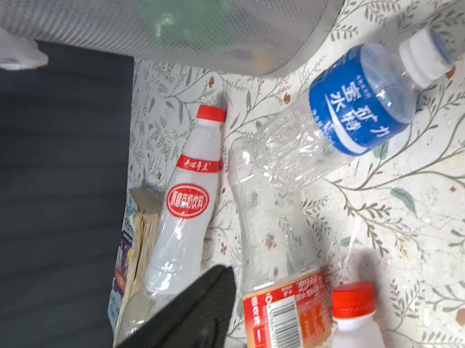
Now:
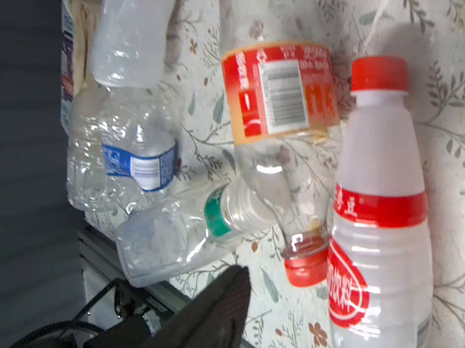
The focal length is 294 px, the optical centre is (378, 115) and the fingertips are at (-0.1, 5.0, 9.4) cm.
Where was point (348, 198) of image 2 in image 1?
out of view
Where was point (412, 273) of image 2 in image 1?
out of view
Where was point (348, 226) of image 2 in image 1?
out of view
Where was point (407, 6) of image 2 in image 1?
[369, 236]
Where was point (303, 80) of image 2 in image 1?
[298, 310]
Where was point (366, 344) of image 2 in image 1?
out of view
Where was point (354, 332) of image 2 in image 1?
out of view
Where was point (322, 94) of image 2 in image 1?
[314, 316]
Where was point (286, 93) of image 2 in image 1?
[286, 325]
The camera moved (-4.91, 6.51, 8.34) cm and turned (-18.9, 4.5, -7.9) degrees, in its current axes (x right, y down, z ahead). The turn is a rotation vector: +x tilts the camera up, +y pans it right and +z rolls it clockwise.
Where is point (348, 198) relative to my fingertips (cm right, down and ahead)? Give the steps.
Same point in image 1: out of view, so can't triangulate
Estimated depth ~ 14.0 cm
Right of the camera ~ -1.4 cm
Down from the camera ~ 3.7 cm
Offset = (right, down, depth) - fingertips = (-1.4, 3.7, 14.0) - (-0.1, 5.0, 9.4) = (-1.3, -1.3, 4.6) cm
Between the fingers? no
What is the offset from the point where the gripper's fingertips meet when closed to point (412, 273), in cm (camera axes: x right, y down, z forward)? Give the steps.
Same point in image 1: out of view, so can't triangulate
Estimated depth ~ 13.6 cm
Right of the camera ~ 1.6 cm
Down from the camera ~ 6.9 cm
Offset = (right, down, depth) - fingertips = (1.6, 6.9, 13.6) - (-0.1, 5.0, 9.4) = (1.7, 1.9, 4.2) cm
Between the fingers? no
